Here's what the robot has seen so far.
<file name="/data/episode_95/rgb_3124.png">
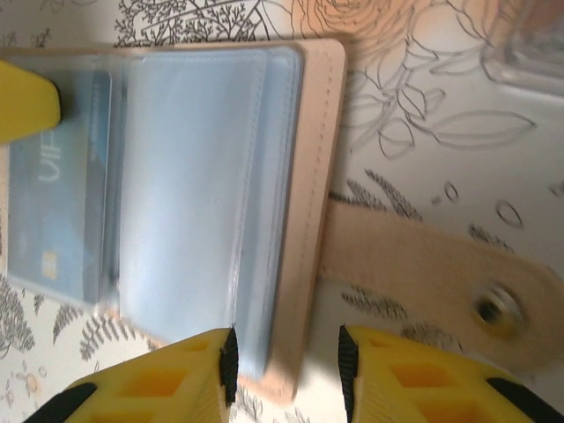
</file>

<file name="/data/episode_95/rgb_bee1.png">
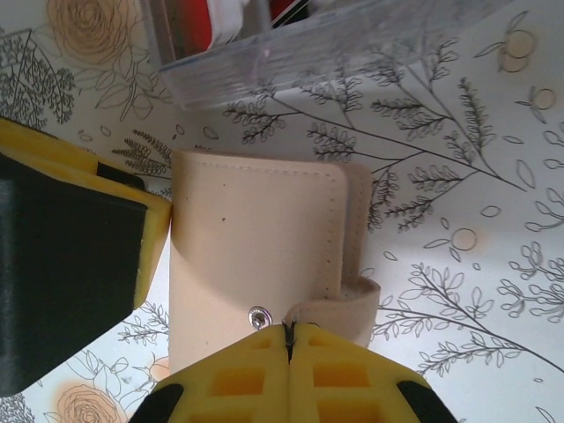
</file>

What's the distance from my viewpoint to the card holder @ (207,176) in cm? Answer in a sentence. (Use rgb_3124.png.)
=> The depth is 10.7 cm.
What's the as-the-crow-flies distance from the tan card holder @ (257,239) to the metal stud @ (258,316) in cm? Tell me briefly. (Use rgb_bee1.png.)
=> Somewhere around 2.6 cm.
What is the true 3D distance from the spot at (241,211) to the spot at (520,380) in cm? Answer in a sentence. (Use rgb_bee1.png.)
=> It comes to 13.1 cm.
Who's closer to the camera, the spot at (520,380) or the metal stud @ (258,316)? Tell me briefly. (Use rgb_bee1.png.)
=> Going with the metal stud @ (258,316).
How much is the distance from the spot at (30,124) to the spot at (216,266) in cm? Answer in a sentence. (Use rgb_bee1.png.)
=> The distance is about 11.3 cm.
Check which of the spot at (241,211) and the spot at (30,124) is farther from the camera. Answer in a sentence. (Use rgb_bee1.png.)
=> The spot at (30,124) is the more distant one.
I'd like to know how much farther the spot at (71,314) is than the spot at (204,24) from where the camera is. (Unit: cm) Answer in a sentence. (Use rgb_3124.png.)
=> It's 4.6 cm deeper.
